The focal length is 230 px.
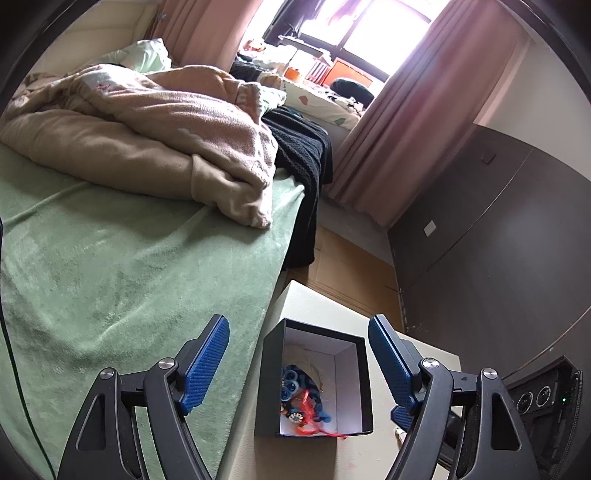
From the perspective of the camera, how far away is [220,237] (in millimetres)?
328

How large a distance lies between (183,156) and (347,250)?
1118 millimetres

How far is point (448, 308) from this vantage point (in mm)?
846

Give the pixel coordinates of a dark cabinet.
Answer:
[498, 239]

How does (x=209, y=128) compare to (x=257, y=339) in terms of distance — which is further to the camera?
(x=209, y=128)

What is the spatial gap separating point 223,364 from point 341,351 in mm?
142

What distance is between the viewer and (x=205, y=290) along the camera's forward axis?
258 mm

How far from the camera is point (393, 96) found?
3.442 ft

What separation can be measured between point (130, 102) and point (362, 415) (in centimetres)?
59.5

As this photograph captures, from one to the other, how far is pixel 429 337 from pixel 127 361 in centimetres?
108.8

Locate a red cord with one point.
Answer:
(306,404)

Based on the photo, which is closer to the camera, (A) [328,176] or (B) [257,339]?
(B) [257,339]

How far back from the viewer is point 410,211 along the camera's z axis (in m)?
1.519

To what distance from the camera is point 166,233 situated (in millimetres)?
276

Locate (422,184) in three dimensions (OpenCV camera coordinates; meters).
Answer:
(0.892, -0.512, 1.389)

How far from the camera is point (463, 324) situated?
72.3 centimetres

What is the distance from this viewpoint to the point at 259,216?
0.362 meters

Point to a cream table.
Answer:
(307, 306)

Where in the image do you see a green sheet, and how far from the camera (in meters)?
(110, 259), 0.209 meters

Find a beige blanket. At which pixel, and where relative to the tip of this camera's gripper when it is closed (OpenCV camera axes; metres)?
(148, 121), offset (-0.260, -0.271, 0.151)

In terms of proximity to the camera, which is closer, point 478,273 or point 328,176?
point 478,273

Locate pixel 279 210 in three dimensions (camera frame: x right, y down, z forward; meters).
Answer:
(-0.035, -0.094, 0.455)
